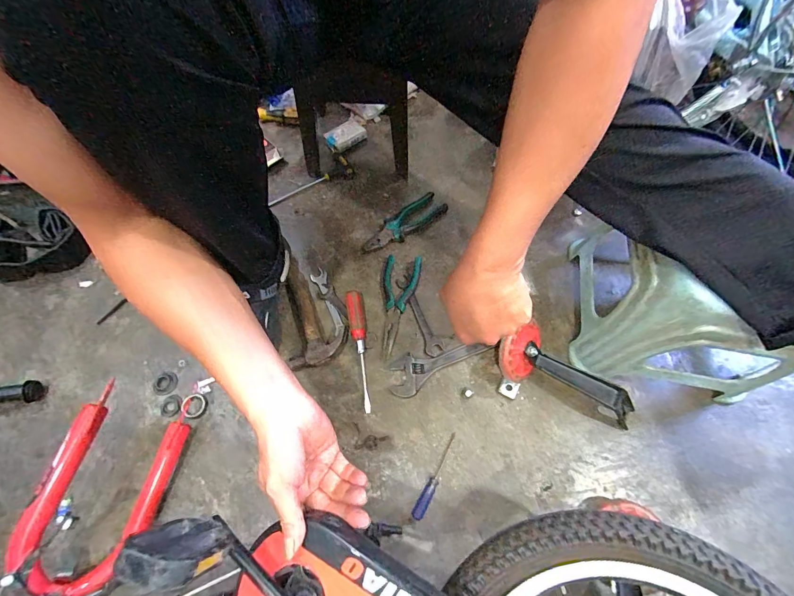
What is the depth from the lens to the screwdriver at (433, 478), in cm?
52.3
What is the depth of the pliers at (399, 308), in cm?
62.4
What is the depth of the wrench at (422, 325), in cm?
63.4
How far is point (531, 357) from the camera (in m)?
0.526
